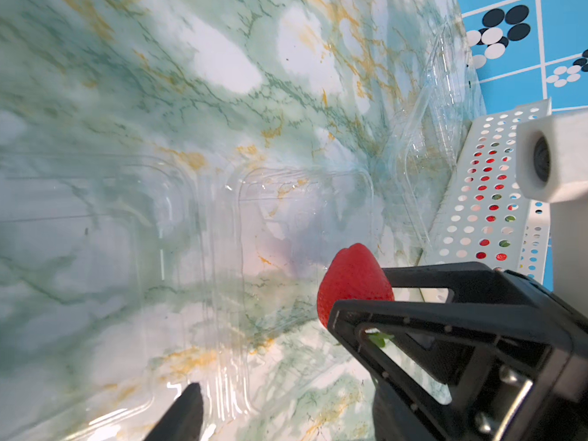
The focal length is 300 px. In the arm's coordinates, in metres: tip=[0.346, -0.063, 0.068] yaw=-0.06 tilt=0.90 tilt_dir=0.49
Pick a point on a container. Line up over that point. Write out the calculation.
Container: pixel (303, 221)
Spot straight below the gripper: (193, 348)
Gap right in the picture: about 0.073 m
Gap up in the picture: about 0.052 m
Picture right, in the arm's axes = (cos(yaw), sin(yaw)) = (cos(-0.06), sin(-0.06)) = (0.998, -0.060)
Picture up, in the arm's axes = (-sin(yaw), cos(yaw)) = (0.060, 0.998)
Move = gap right * picture right + gap up * picture up = 0.073 * (0.998, -0.060) + 0.052 * (0.060, 0.998) = (0.076, 0.048) m
New position = tip + move = (0.346, -0.063) + (0.076, 0.048) = (0.422, -0.015) m
Distance to move = sqrt(0.076^2 + 0.048^2) = 0.090 m
Already lined up (within 0.02 m)? 0.090 >= 0.02, so no
